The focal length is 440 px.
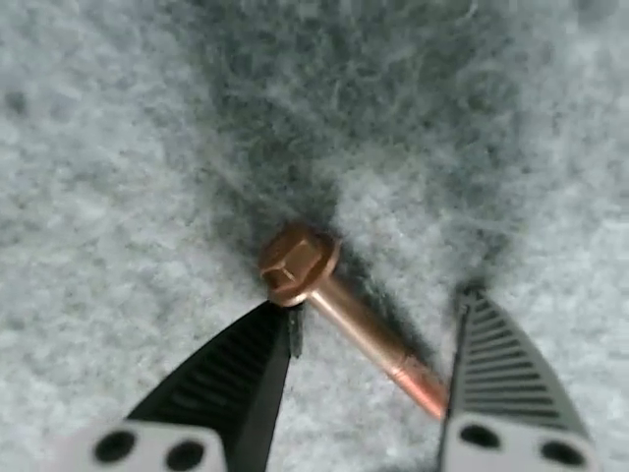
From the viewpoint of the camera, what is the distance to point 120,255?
4.17 inches

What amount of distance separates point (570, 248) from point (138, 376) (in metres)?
0.12

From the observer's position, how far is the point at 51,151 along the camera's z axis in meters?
0.09

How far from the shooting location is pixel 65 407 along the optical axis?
0.13 meters

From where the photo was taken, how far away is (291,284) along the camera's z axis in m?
0.10

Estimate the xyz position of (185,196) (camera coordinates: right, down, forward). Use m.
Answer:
(-0.029, -0.009, 0.099)

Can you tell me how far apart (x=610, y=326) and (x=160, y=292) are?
4.51 inches

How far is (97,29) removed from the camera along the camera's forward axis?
0.08 meters

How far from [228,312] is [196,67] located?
5.8cm

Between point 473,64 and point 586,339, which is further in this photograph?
point 586,339

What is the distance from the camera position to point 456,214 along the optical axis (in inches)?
3.96

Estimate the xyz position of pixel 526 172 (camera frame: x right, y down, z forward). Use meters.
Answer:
(0.046, -0.014, 0.096)

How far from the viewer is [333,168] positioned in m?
0.10

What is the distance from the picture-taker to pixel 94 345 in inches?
4.64

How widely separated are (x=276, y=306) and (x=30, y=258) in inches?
2.38

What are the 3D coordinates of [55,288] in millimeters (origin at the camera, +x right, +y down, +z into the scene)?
(-65, 13, 111)

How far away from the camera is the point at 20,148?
0.314ft

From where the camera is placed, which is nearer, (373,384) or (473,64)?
(473,64)

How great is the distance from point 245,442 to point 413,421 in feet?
0.21
